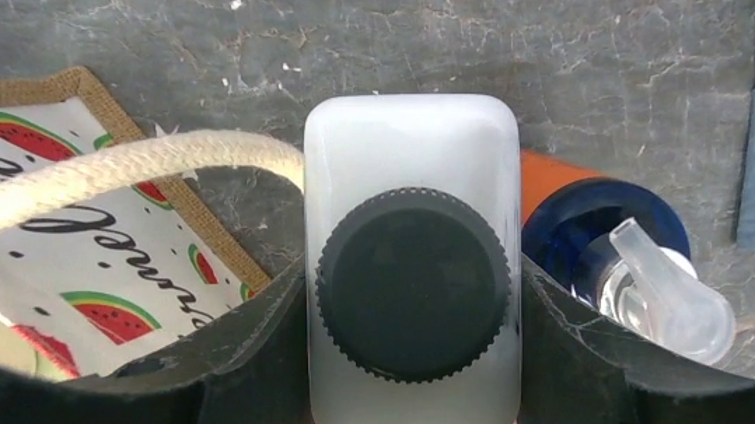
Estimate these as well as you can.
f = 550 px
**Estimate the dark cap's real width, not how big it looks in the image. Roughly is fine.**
about 0.04 m

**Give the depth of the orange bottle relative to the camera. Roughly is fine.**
about 0.19 m

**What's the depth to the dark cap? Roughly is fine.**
about 0.11 m

